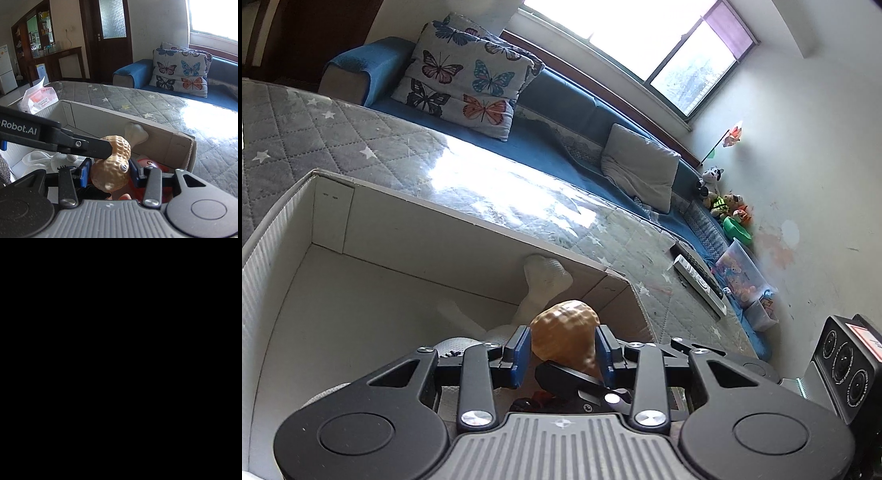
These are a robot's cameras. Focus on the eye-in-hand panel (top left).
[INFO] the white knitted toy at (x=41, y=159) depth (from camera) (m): 0.20
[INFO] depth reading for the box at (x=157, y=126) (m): 0.20
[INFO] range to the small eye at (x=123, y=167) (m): 0.12
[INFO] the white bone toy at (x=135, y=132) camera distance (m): 0.21
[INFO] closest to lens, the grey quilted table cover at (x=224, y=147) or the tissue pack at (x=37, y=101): grey quilted table cover
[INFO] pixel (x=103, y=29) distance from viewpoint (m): 2.32
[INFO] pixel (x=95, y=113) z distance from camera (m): 0.26
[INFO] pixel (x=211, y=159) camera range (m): 0.22
